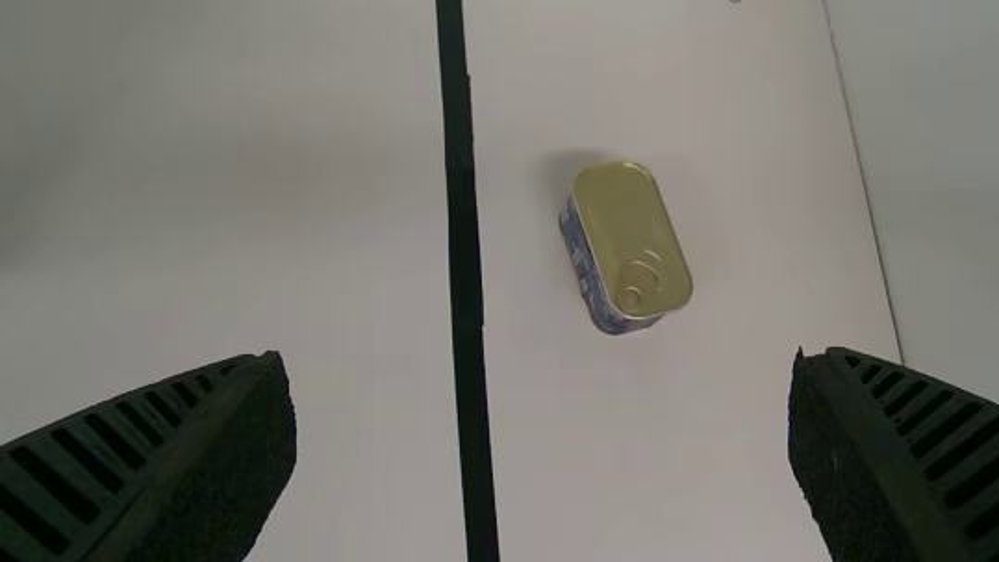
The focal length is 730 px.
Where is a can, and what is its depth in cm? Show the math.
Position in the image: (616, 223)
Endpoints: (592, 168), (651, 326)
Apparent span = √((651 − 592)² + (326 − 168)²) = 169 px
Physical span ≈ 10.4 cm
Distance from the camera = focal length × physical span ÷ apparent span = 730 × 10.4 ÷ 169 = 44.9 cm
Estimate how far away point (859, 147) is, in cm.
57.4
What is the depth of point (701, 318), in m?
0.49
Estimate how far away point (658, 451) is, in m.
0.46
